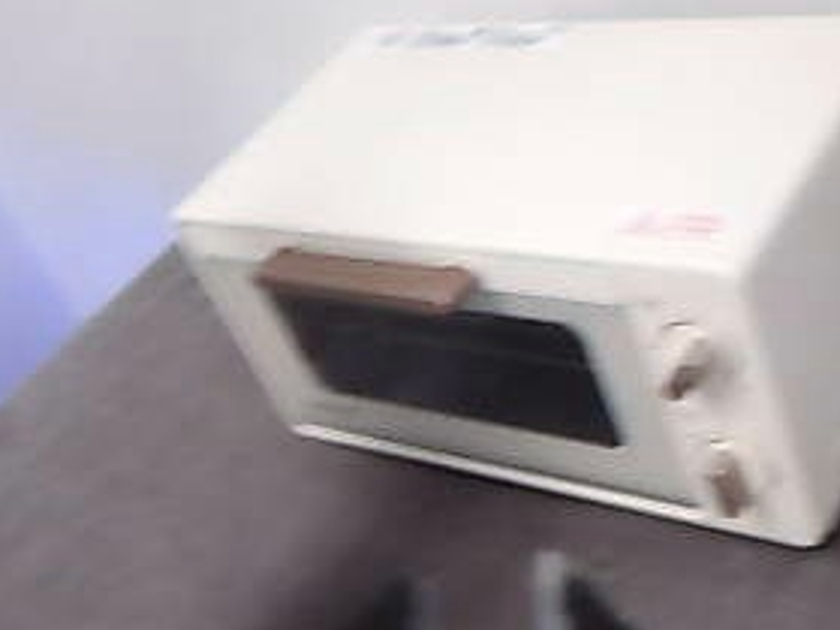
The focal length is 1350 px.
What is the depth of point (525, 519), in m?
0.776
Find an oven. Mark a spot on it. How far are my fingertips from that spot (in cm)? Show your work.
Where the fingertips would meet: at (493, 608), depth ≈ 13.4 cm
Oven: at (576, 260), depth ≈ 60.3 cm
Ahead = object depth − fingertip depth = 60.3 − 13.4 = 46.9 cm
Right of the fingertips ≈ 3.7 cm
Down from the fingertips ≈ -6.4 cm
Distance = √(ahead² + right² + down²) = √(46.9² + 3.7² + (-6.4)²) = 47.5 cm
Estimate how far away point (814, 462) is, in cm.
64.4
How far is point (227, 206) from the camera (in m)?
0.746
